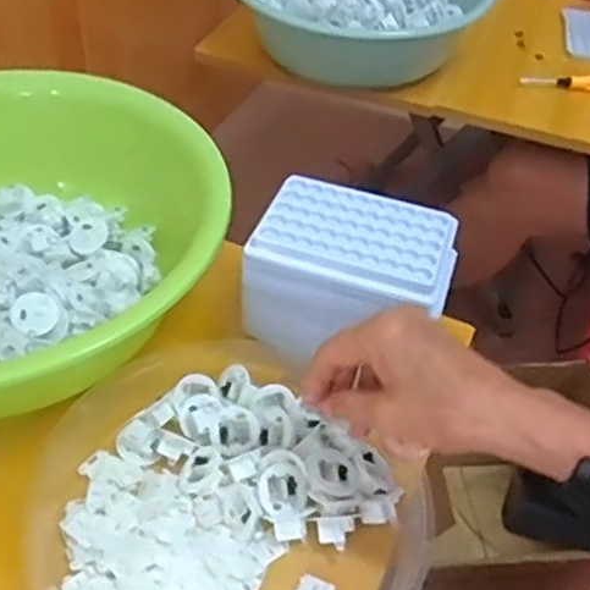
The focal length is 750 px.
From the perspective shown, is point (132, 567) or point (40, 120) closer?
point (132, 567)

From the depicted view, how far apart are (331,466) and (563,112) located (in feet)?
1.810

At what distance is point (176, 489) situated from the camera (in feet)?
1.580

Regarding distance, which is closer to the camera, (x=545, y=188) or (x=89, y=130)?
(x=89, y=130)

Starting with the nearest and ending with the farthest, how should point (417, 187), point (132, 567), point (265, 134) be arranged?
point (132, 567) → point (417, 187) → point (265, 134)

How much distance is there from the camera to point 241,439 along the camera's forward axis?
20.16 inches

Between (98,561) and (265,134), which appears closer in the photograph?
(98,561)

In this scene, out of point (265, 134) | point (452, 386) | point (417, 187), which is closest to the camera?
point (452, 386)

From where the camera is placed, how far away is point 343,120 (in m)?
1.413

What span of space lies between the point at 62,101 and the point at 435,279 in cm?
33.6

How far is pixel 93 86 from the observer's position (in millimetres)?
597

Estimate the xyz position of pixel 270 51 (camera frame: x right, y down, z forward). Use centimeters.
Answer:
(-2.8, -27.8, 85.3)

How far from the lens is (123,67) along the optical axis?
1.255 meters

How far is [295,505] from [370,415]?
0.101 metres

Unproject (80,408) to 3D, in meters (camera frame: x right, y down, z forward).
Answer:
(-0.150, 0.079, 0.528)

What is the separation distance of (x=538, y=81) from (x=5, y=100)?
575mm

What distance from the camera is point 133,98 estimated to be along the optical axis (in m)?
0.602

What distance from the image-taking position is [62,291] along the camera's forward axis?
1.885ft

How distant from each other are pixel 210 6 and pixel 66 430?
3.229 ft

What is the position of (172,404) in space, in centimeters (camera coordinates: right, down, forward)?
(-8.3, 7.5, 51.5)

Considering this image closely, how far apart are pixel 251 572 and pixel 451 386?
0.176m

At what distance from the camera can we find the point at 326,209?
0.529 metres

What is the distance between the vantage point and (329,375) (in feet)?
1.376
